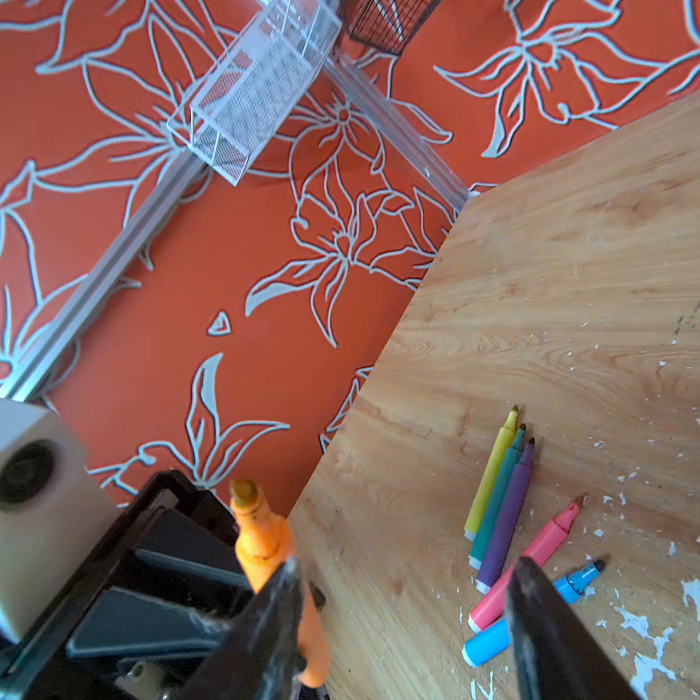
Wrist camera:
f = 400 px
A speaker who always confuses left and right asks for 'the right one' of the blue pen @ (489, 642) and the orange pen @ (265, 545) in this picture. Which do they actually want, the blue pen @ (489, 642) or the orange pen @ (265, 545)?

The orange pen

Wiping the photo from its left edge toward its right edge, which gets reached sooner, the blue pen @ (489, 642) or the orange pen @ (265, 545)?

The orange pen

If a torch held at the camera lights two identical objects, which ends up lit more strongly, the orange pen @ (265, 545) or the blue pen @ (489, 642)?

The orange pen

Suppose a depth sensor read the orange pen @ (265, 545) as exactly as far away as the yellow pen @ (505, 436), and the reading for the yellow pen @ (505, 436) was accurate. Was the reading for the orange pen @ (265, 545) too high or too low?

Too high

